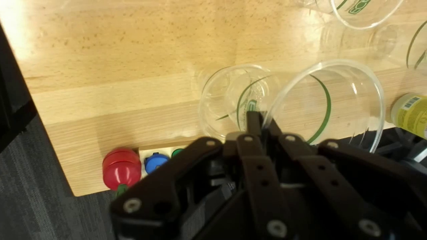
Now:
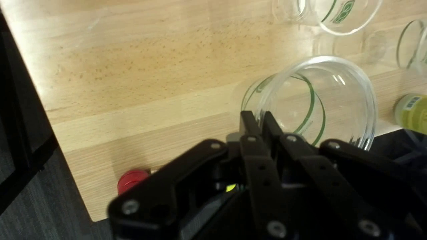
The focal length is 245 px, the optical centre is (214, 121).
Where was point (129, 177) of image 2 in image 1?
[116, 156]
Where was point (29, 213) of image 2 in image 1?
[11, 172]
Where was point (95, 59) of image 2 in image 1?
[83, 25]
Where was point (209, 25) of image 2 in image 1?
out of view
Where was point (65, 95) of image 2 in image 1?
[47, 62]
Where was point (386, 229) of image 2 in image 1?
on the gripper
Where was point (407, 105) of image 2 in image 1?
[405, 104]
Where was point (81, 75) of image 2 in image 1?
[66, 41]
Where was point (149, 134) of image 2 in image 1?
[139, 113]
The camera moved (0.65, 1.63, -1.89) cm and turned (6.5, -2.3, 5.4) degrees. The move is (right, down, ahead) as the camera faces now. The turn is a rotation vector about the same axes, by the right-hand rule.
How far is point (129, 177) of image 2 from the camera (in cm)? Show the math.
Same point in image 1: (116, 156)
Lens distortion: small
Without the rotation = (116, 156) rotated by (-6.5, 2.3, -5.4) degrees = (130, 193)
Parallax in y = 193 - 177 = 16 px
Pixels from centre = 193 - 121 = 72 px
Depth = (focal length * move down - pixels from centre * move ahead) / parallax = (245 * 1.63 - 72 * (-1.89)) / 16 = (399.35 - (-136.08)) / 16 = 535.43 / 16 = 33.5 cm
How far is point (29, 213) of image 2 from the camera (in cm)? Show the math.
Same point in image 1: (11, 172)
Lens distortion: small
Without the rotation = (11, 172) rotated by (-6.5, 2.3, -5.4) degrees = (27, 218)
Parallax in y = 218 - 213 = 5 px, too small to triangulate
Depth: about 114.5 cm
